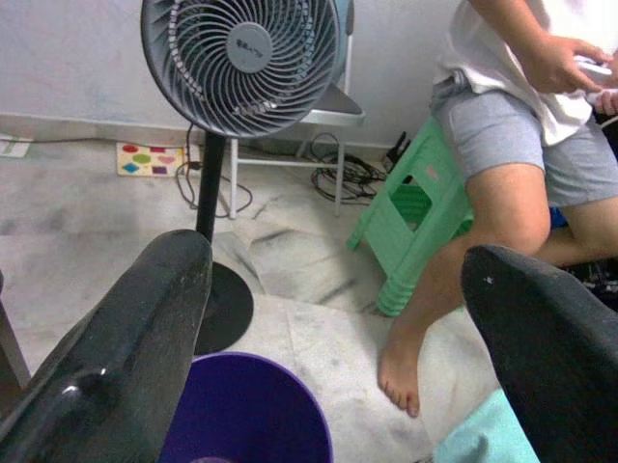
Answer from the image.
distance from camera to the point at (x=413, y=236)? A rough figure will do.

41 inches

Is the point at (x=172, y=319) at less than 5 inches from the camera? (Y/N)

Y

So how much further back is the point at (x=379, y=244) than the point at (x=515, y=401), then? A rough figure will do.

43 inches

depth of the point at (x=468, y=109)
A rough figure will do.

32 inches

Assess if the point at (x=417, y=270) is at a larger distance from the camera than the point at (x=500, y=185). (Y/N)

Y

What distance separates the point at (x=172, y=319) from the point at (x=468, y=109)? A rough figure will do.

34 inches

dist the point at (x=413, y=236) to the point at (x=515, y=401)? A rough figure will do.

39 inches

